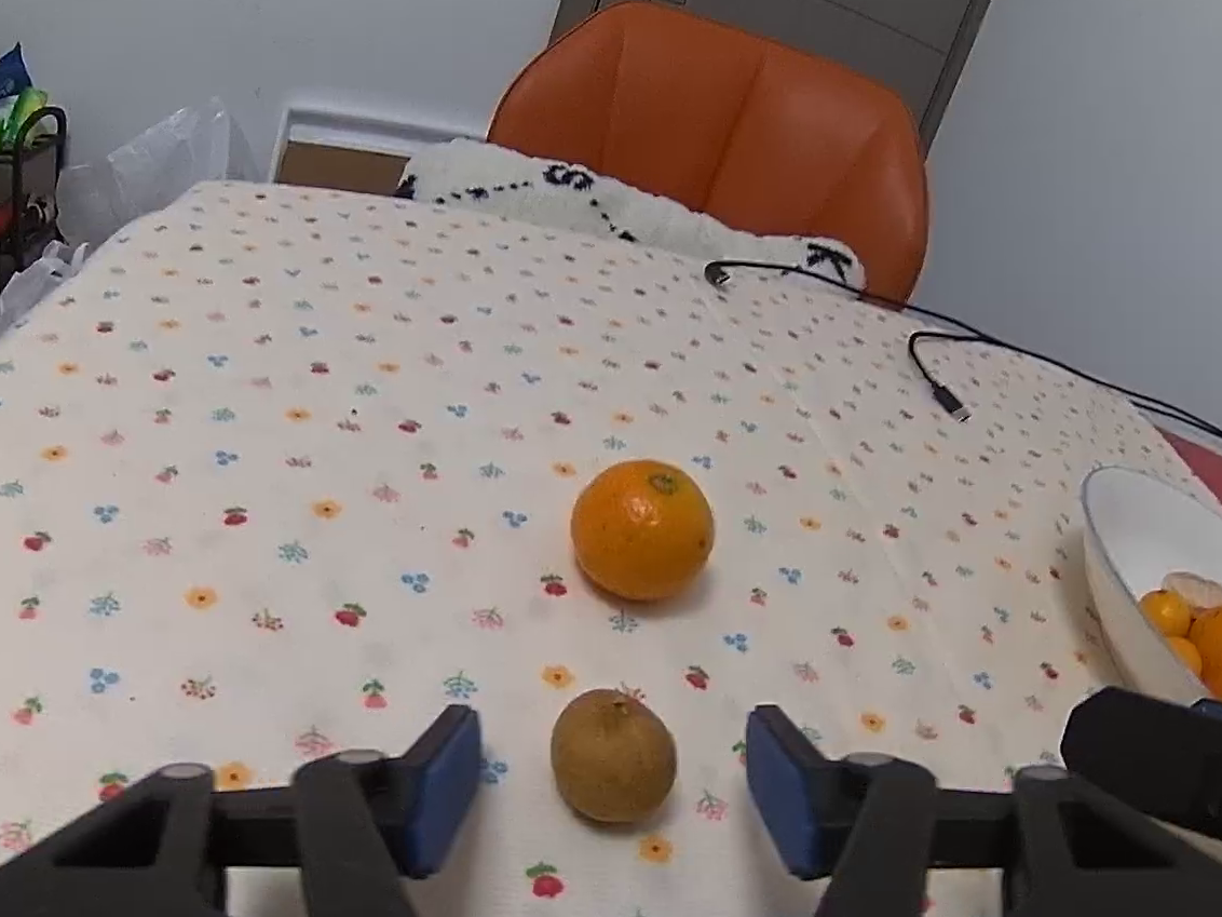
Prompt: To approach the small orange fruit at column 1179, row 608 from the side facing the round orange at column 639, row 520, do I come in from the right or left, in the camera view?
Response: Left

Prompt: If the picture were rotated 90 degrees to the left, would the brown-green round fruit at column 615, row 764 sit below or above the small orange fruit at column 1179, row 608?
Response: Below

